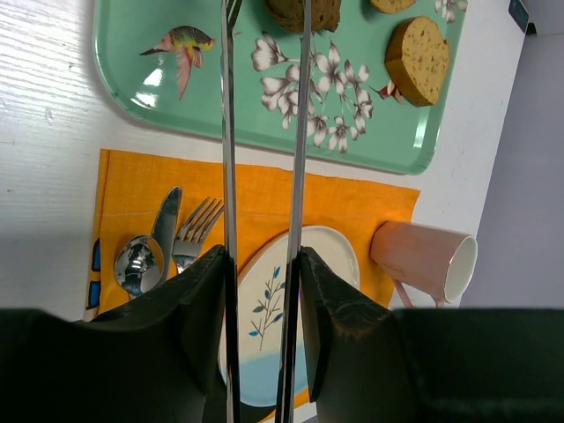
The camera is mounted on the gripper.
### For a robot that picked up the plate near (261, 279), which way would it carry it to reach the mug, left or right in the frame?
right

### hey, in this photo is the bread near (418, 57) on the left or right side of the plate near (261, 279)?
right

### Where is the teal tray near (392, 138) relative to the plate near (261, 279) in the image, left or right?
right

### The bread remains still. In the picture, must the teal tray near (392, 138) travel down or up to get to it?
up

